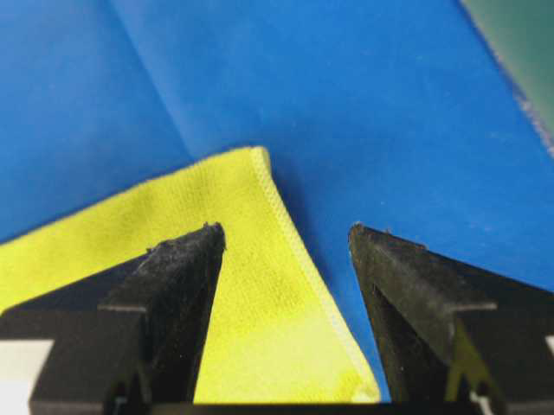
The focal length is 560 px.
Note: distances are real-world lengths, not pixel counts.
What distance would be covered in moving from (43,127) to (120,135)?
39 millimetres

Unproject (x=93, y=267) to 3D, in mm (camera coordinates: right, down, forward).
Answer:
(-85, 25, 265)

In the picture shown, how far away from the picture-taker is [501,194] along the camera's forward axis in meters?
0.28

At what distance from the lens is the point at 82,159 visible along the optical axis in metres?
0.28

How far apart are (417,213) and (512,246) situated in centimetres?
4.9

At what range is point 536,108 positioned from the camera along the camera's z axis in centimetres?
29.7

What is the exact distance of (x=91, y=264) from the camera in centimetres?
26.5

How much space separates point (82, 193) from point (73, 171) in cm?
1.3

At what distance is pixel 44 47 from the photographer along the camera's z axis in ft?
0.97

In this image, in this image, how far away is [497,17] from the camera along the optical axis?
0.31 meters

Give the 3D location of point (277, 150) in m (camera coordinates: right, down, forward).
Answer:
(0.002, -0.033, 0.286)

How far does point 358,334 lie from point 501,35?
7.13 inches

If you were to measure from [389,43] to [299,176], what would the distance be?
3.59 inches

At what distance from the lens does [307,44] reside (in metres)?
0.30

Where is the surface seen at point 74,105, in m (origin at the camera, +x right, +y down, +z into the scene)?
(-0.102, -0.057, 0.289)

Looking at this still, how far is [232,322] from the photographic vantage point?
0.851 feet

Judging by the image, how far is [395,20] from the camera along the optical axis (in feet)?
1.01

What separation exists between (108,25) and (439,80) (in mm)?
179
